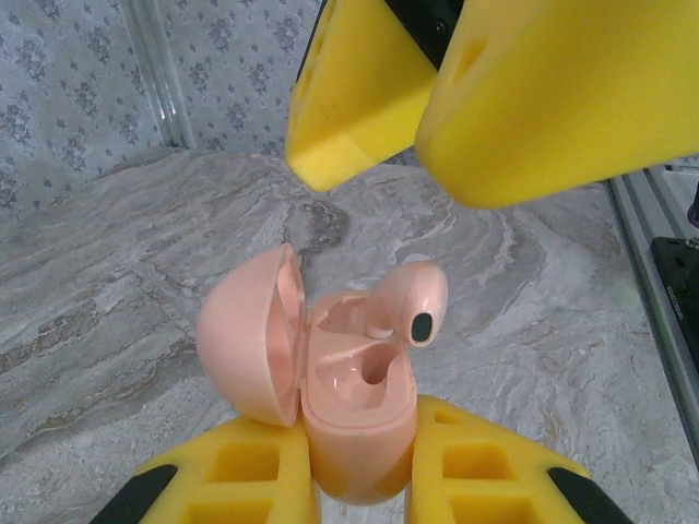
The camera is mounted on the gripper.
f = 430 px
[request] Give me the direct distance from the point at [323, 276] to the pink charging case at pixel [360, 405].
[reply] They're about 34.5 centimeters apart.
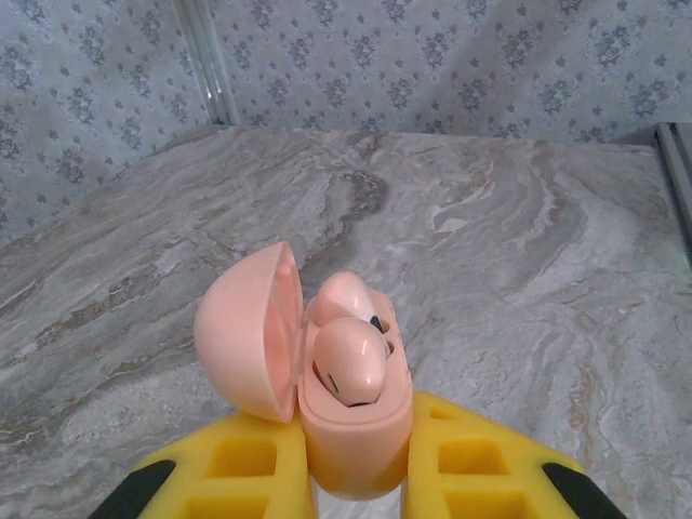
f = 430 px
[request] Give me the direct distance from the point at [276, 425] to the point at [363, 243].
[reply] They're about 35.9 centimeters apart.
